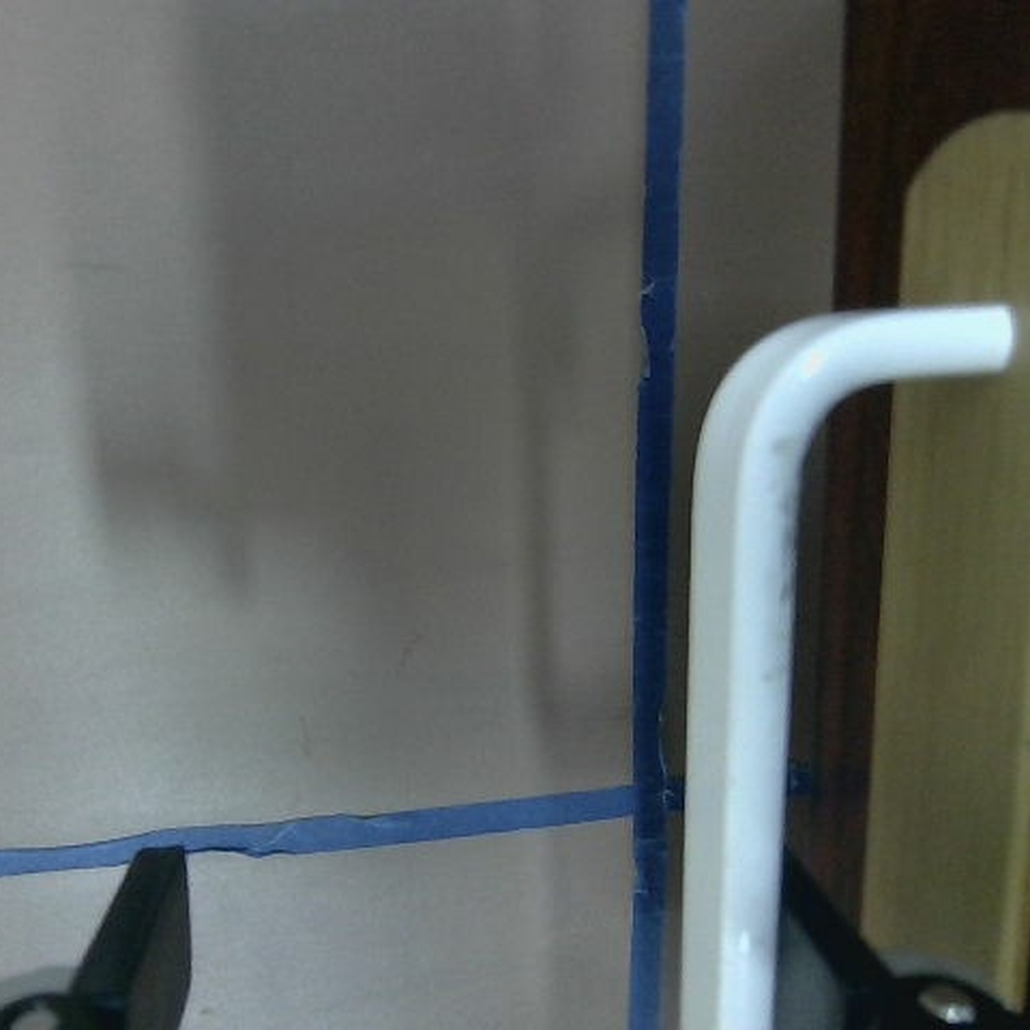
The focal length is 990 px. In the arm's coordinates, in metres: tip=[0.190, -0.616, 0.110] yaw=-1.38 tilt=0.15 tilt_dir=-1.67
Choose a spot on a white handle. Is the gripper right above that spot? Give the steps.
White handle: pixel (805, 365)
Where the gripper would land: (358, 665)
Offset right in the picture ≈ 0.051 m
Offset up in the picture ≈ 0.080 m
Picture right, in the arm's axes = (cos(yaw), sin(yaw)) = (cos(-1.38), sin(-1.38)) = (0.190, -0.982)
Picture up, in the arm's axes = (-sin(yaw), cos(yaw)) = (0.982, 0.190)
Move = offset right × picture right + offset up × picture up = 0.051 × (0.190, -0.982) + 0.080 × (0.982, 0.190) = (0.088, -0.035) m
Target = tip + move = (0.190, -0.616) + (0.088, -0.035) = (0.278, -0.651) m
Length of the move = √(0.088² + (-0.035)²) = 0.095 m
Lined up (within 0.02 m)? 0.095 ≥ 0.02, so no
